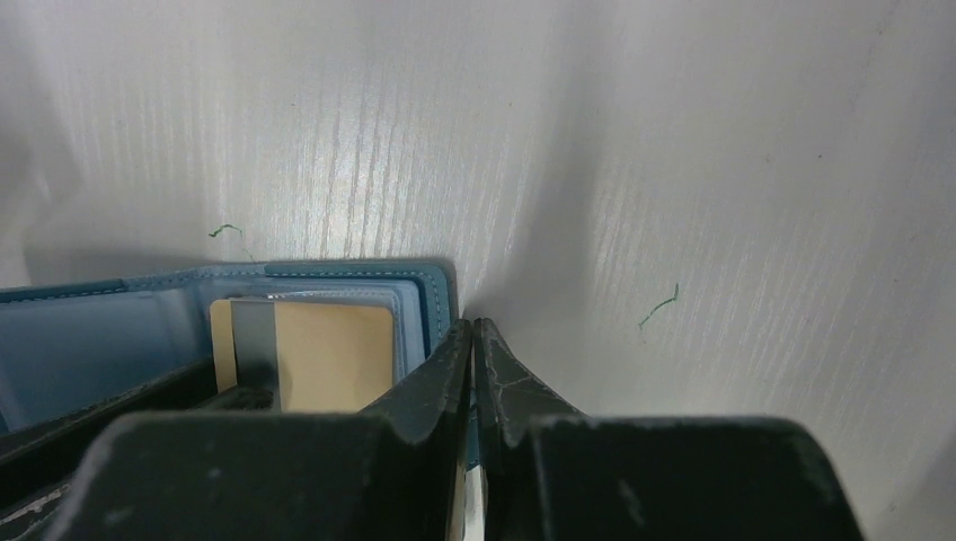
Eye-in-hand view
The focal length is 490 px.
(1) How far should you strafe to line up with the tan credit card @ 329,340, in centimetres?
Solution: Estimate: 4.2 cm left.
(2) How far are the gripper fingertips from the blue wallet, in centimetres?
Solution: 11.7 cm, roughly.
